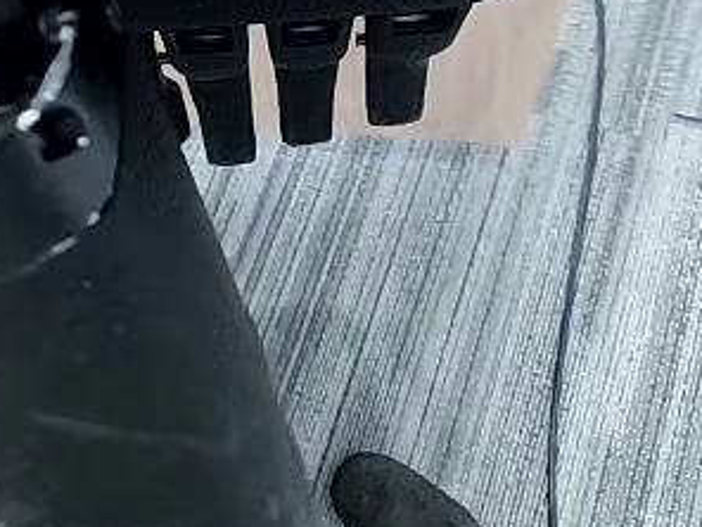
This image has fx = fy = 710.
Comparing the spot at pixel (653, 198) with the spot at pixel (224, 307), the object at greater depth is the spot at pixel (653, 198).
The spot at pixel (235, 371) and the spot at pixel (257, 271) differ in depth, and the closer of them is the spot at pixel (235, 371).
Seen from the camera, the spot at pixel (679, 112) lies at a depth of 67.2 cm.
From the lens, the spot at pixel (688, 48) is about 68.9 cm away.
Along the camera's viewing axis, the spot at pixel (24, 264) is 7.2 cm out.
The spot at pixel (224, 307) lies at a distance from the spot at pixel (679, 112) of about 66.0 cm.
